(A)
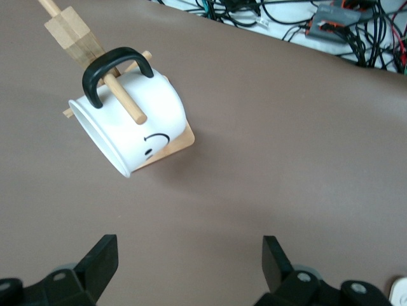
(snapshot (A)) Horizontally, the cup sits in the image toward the left.
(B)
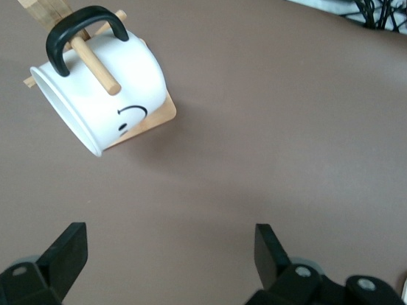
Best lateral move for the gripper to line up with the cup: left.
